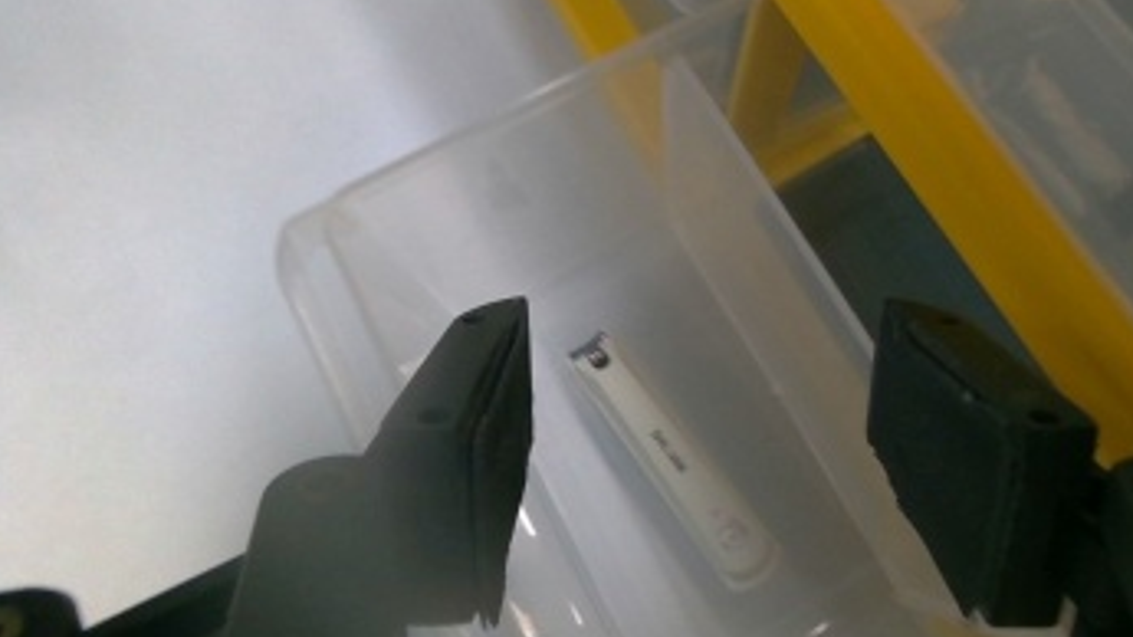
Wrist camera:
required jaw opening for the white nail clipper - 1.2 cm
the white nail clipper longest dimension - 6.9 cm
